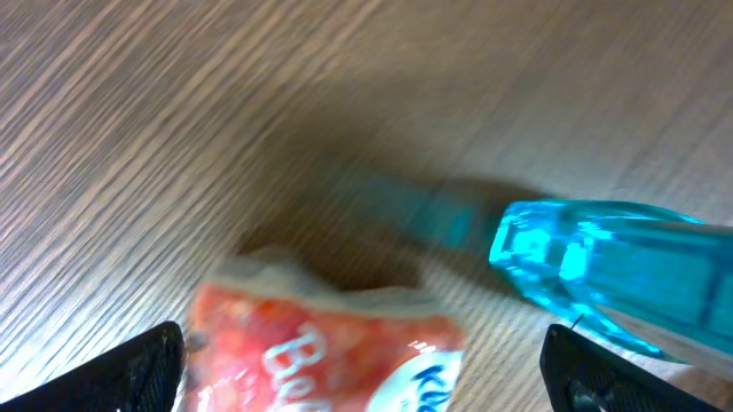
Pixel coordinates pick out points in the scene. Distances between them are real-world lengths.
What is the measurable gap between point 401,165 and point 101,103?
0.297 ft

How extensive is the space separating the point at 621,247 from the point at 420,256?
0.056 metres

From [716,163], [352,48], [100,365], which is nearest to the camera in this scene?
[100,365]

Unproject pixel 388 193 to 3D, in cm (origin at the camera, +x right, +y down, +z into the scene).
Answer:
(0.8, -0.4, 12.0)

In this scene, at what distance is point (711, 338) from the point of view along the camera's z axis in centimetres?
6.7

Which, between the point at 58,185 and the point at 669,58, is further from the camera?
the point at 669,58

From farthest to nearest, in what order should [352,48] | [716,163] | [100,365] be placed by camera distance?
[716,163] > [352,48] > [100,365]

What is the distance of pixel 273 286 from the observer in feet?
0.332

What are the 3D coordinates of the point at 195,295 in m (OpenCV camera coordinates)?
(-0.051, 0.027, 0.112)

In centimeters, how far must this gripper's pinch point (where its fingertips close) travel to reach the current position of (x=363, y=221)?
3.8

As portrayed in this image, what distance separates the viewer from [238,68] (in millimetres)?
111

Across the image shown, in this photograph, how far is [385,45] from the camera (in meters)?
0.118

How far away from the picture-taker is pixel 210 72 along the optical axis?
110 millimetres

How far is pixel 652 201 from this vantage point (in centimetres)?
13.4

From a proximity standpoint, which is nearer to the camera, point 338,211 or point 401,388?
point 401,388

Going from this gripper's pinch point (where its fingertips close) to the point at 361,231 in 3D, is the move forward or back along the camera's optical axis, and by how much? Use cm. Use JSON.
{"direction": "forward", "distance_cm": 2.4}

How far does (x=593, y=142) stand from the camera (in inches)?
5.12

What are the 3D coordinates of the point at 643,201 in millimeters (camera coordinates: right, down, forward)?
(102, -1, 134)

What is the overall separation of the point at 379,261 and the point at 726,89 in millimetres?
145

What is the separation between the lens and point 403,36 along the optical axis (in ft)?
0.389

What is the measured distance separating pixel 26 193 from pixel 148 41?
0.055 meters

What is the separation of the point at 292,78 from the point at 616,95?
113mm

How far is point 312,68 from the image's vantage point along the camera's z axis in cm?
11.5

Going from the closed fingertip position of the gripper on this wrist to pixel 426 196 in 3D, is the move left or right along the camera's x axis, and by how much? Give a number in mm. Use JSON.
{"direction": "right", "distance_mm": 21}

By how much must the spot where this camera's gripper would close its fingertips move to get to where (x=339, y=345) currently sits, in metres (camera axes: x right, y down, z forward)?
(-0.006, 0.001, 0.001)

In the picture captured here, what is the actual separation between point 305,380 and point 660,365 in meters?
0.135

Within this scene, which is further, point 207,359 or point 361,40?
point 361,40
